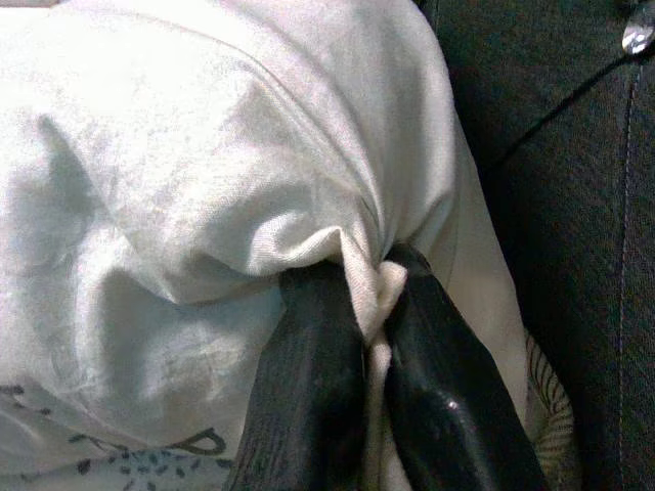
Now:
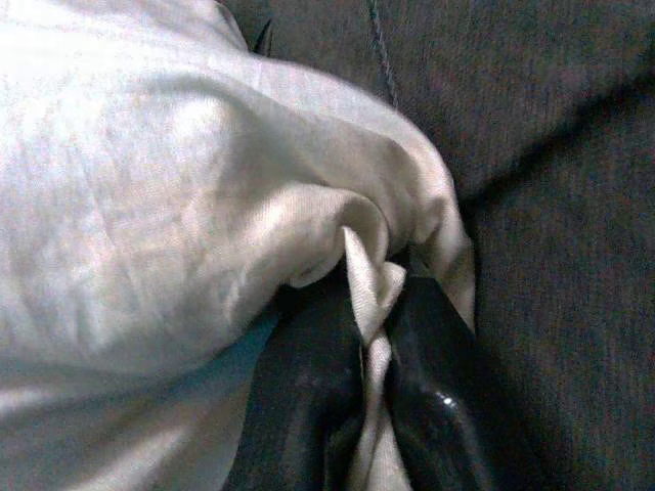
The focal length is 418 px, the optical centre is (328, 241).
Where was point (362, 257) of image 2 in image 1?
moved
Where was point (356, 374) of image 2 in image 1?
on the gripper
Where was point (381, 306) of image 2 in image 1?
moved
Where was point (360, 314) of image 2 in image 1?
moved
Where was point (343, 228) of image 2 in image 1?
moved
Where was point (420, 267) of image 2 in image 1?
on the gripper
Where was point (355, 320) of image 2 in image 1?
moved
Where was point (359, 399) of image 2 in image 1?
on the gripper
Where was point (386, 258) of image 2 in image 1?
on the gripper
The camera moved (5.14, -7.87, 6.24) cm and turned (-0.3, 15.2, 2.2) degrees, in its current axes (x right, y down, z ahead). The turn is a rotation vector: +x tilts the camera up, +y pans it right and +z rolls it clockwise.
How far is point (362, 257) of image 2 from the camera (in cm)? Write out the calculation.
In image 1: it moved, so can't triangulate
Depth ≈ 6.5 cm
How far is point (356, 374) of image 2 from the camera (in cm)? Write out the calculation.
In image 1: it moves with the camera, so can't triangulate
Depth ≈ 6.1 cm
